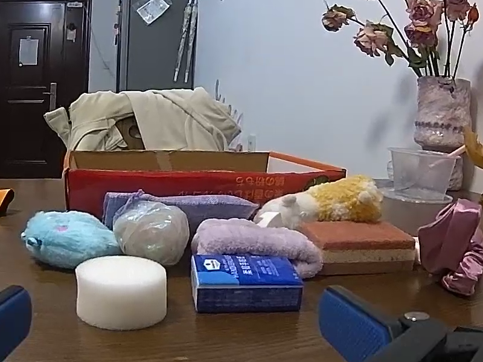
<question>Suppose the photo is turned upside down. Does the white foam puck at <123, 292> end up nearer the bottom than the flower vase at <442, 99>?</question>
<answer>no</answer>
<question>From the viewpoint of someone standing in front of the camera but facing away from the lens, on which side, left or right, does the white foam puck at <123, 292> sit relative to the flower vase at <442, 99>?</question>
<answer>left</answer>
<question>To set a cup down as far from the flower vase at <442, 99> as possible, which side of the image should it go on, left or right?</question>
<answer>left</answer>
<question>Suppose the image is mirrored top-to-bottom; is the flower vase at <442, 99> then positioned higher in it than the white foam puck at <123, 292>?</question>
<answer>no</answer>
<question>To get the white foam puck at <123, 292> sharp after focusing on the flower vase at <442, 99>, would the focus have to move farther out?</question>
<answer>no</answer>
